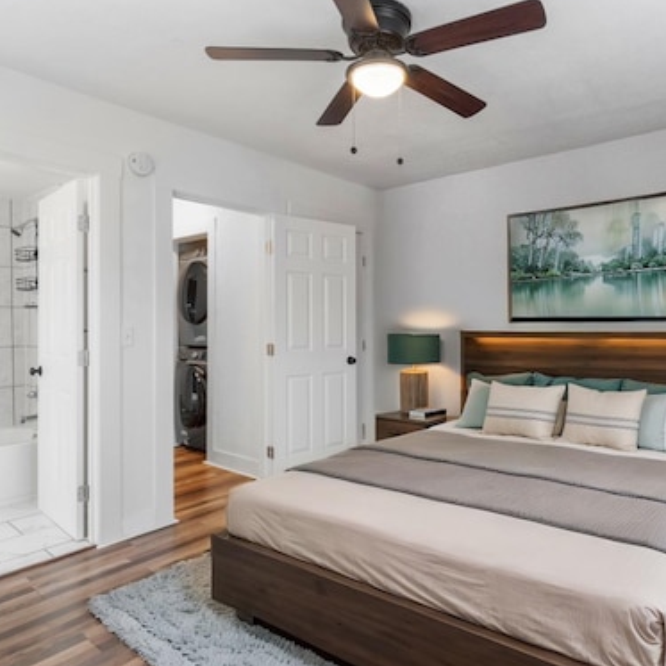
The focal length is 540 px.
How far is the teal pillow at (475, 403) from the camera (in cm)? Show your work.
Endpoints: (479, 378), (467, 429)
Actual span ≈ 35.0 cm
Span in the image = √((479 - 467)² + (429 - 378)²) = 52 px
Distance from the camera = focal length × actual span / span in the image = 540 × 35.0 / 52 = 363.5 cm
